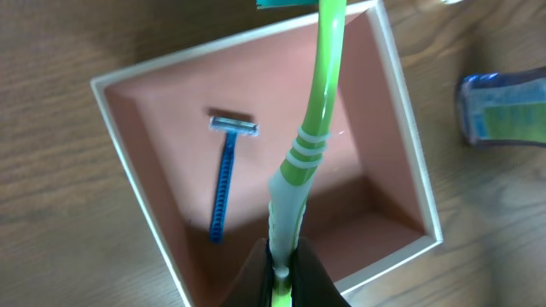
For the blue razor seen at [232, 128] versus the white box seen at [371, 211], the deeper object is the white box.
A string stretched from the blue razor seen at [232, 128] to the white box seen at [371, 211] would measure 0.172 m.
